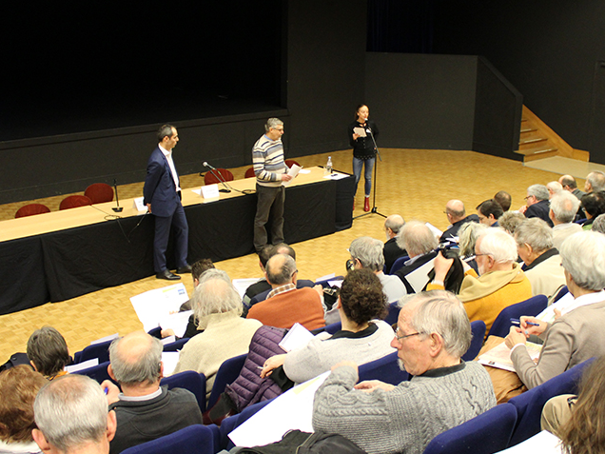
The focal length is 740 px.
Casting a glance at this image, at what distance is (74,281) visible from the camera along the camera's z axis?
7211 mm

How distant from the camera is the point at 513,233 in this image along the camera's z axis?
195 inches

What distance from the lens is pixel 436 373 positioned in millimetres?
2315

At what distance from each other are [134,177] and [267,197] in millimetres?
3672

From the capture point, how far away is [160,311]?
17.4ft

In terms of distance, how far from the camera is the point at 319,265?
8.05 meters

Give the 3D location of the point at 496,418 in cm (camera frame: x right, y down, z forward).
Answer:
(61, 60, 232)

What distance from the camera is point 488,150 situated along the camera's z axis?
13.8 metres

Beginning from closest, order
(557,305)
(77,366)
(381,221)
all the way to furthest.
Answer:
(557,305) < (77,366) < (381,221)

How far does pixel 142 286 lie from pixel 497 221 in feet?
12.3

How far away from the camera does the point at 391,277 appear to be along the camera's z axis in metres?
4.70

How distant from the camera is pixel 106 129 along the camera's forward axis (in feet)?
34.7

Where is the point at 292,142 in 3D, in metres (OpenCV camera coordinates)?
(-0.17, -1.48, 12.80)

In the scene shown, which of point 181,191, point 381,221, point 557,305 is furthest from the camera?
point 381,221

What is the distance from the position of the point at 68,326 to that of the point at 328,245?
3.29 m

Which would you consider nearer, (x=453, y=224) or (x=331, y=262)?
(x=453, y=224)

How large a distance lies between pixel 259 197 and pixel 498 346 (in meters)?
5.24

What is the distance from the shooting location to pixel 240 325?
3.75 meters

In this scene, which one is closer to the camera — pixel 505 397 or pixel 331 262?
pixel 505 397

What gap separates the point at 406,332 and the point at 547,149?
12.2 metres

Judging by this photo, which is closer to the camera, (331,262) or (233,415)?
(233,415)

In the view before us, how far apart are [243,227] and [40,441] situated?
250 inches

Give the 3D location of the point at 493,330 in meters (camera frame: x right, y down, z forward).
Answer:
(0.99, 0.54, 3.81)
